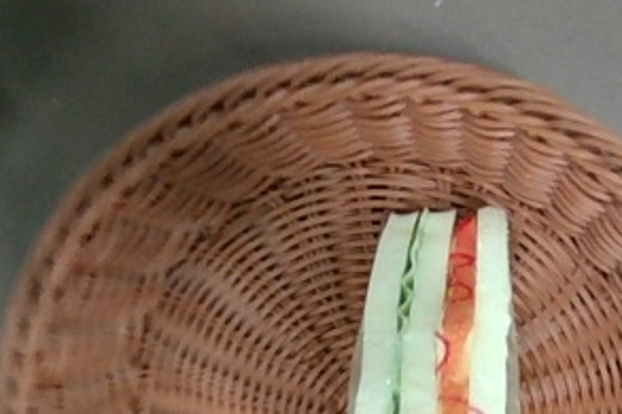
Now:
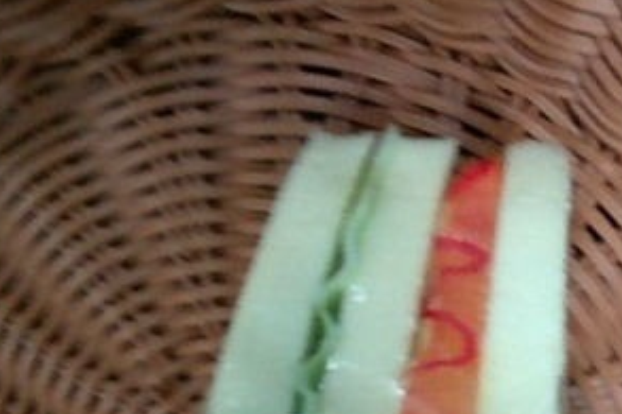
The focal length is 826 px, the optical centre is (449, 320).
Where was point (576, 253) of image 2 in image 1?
[515, 257]
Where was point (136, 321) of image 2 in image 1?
[300, 325]
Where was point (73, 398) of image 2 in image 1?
[269, 372]
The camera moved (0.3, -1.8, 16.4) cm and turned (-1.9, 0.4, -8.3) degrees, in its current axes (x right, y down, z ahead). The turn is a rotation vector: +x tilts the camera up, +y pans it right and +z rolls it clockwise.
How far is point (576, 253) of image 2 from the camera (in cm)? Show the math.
Same point in image 1: (515, 257)
Lens distortion: small
Corrected for the turn = (515, 257) rotated by (1.9, -0.4, 8.3) degrees = (520, 239)
Parallax in x = 520 - 576 = -56 px
Pixels from centre = 520 - 449 = 71 px
Depth = (focal length · move right - pixels from centre · move ahead) / parallax = (826 · 0.3 - 71 · 16.4) / (-56) = (247.8 - 1164.4) / (-56) = -916.6 / (-56) = 16.4 cm
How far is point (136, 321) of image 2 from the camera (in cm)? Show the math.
Same point in image 1: (300, 325)
Lens distortion: small
Corrected for the turn = (300, 325) rotated by (1.9, -0.4, 8.3) degrees = (297, 276)
Parallax in x = 297 - 136 = 161 px
Pixels from centre = 297 - 449 = -152 px
Depth = (focal length · move right - pixels from centre · move ahead) / parallax = (826 · 0.3 - (-152) · 16.4) / 161 = (247.8 - (-2492.8)) / 161 = 2740.6 / 161 = 17.0 cm
